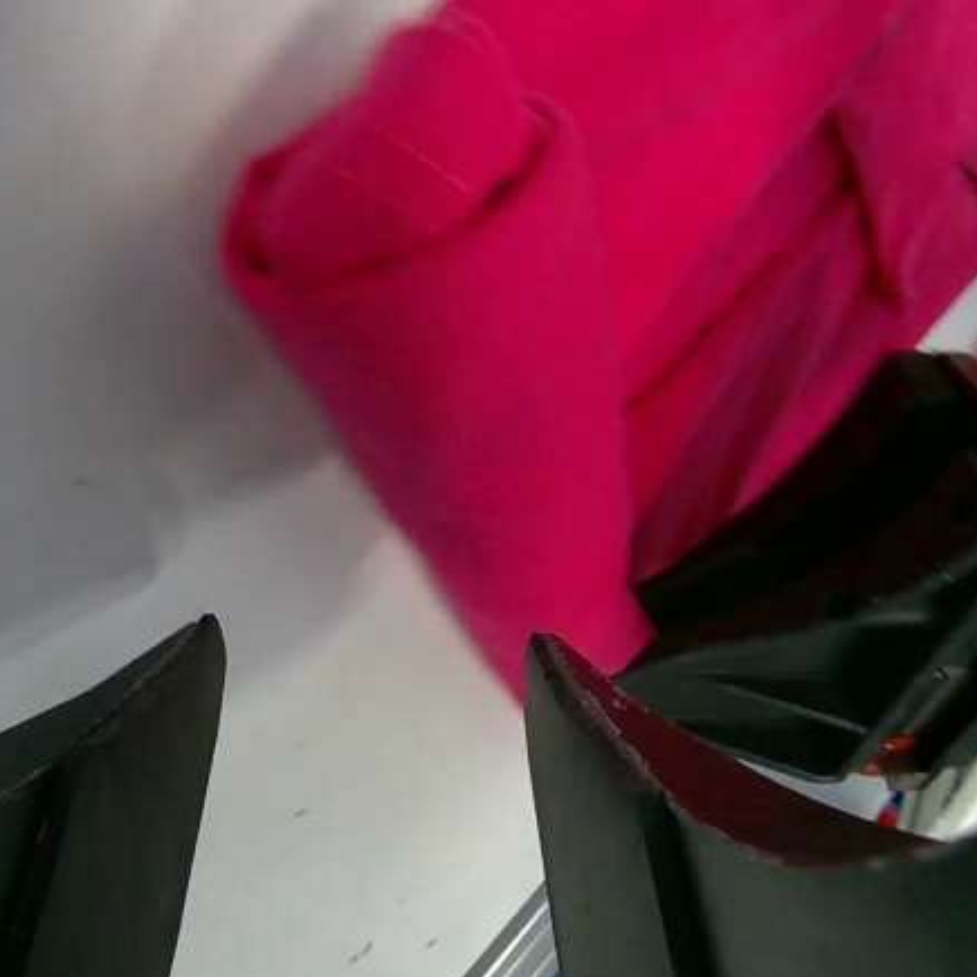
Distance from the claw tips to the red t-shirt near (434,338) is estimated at five centimetres.
